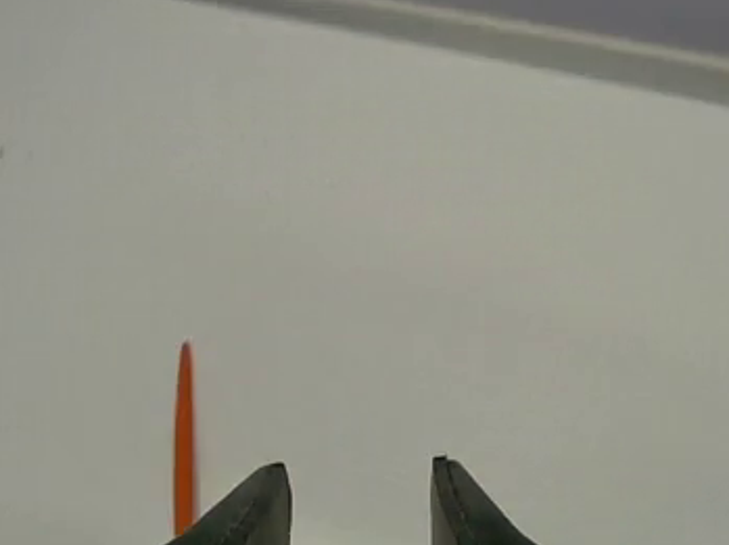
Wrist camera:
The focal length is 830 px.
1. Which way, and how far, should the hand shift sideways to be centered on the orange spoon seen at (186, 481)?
Left by 8.3 centimeters.
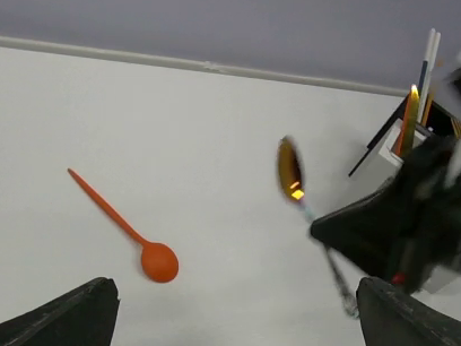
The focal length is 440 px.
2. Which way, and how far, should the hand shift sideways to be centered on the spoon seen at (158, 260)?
Left by 9.4 centimeters.
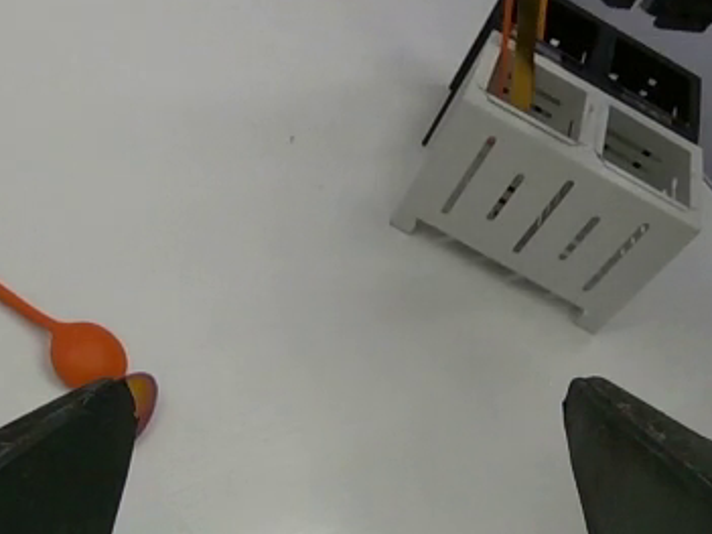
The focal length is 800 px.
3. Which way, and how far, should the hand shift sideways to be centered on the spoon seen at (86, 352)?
Left by 15.7 centimeters.
